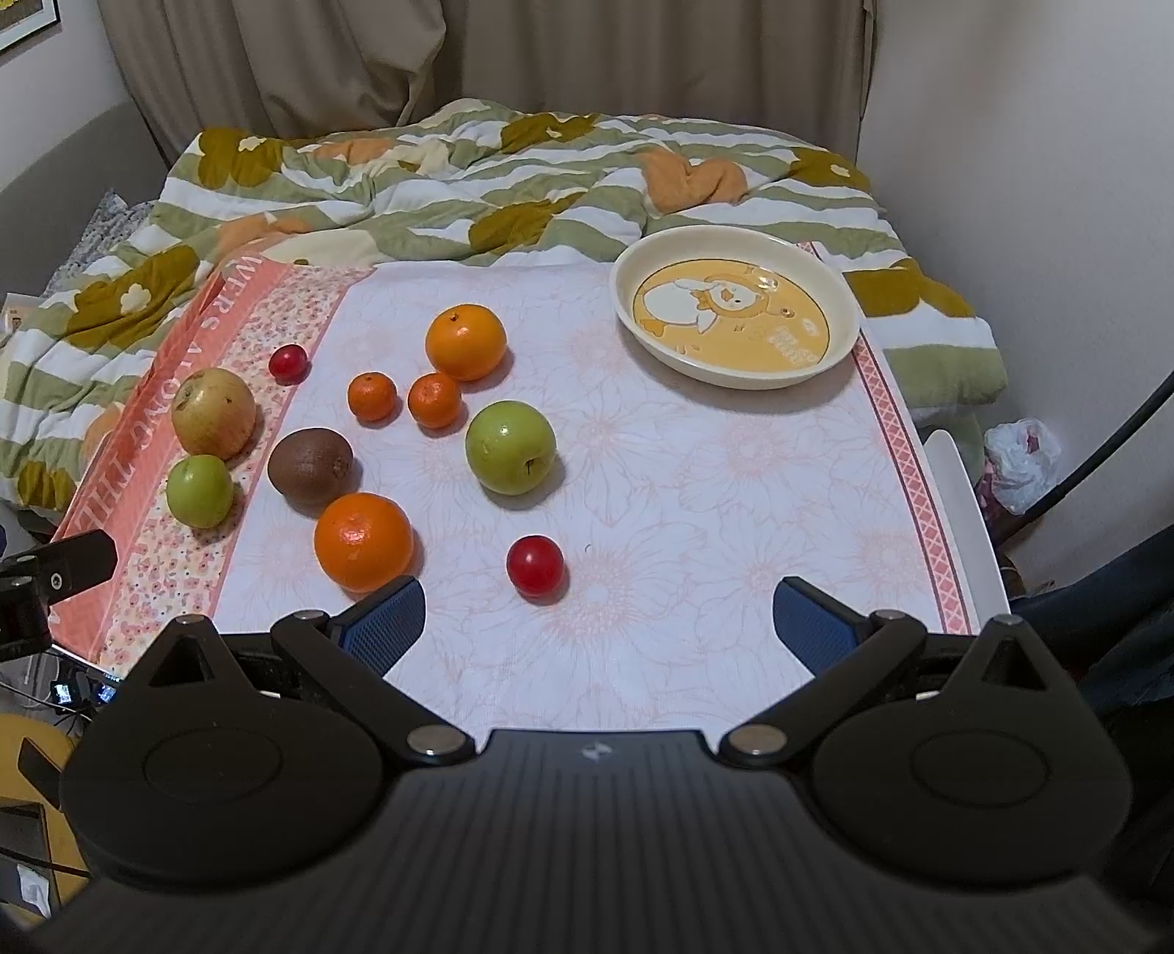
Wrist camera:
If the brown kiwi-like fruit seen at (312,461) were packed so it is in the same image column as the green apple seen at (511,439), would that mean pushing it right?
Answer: Yes.
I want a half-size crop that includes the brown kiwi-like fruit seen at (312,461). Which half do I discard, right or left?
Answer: Right.
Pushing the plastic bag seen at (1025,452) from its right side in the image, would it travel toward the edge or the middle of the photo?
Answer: The middle.
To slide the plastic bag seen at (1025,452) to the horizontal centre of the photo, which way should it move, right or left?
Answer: Left.
